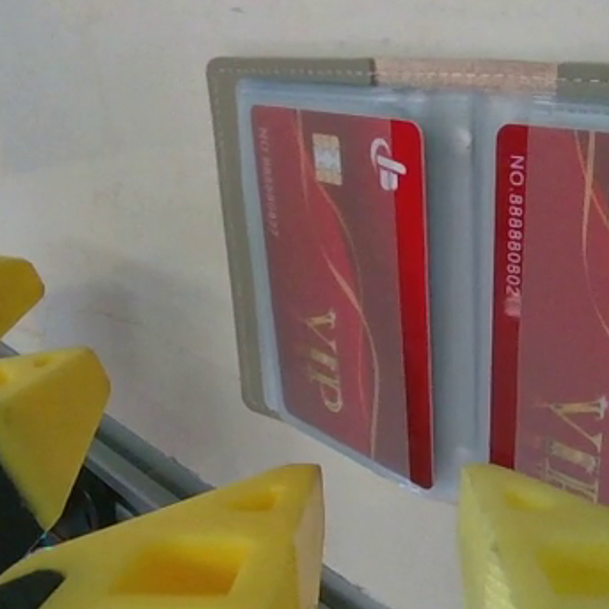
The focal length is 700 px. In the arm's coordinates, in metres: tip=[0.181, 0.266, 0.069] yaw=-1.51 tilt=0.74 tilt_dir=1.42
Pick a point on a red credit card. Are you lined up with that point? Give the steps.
Red credit card: at (340, 176)
Where the gripper would land, going straight down: (570, 368)
Error right in the image ≈ -0.057 m
Error up in the image ≈ 0.028 m
Image right, in the arm's axes = (cos(yaw), sin(yaw)) = (cos(-1.51), sin(-1.51)) = (0.061, -0.998)
Image up, in the arm's axes = (-sin(yaw), cos(yaw)) = (0.998, 0.061)
Move = error right × image right + error up × image up = -0.057 × (0.061, -0.998) + 0.028 × (0.998, 0.061) = (0.024, 0.059) m
Target = tip + move = (0.181, 0.266) + (0.024, 0.059) = (0.205, 0.325) m
Length of the move = √(0.024² + 0.059²) = 0.064 m
Lined up (within 0.02 m)? 0.064 ≥ 0.02, so no
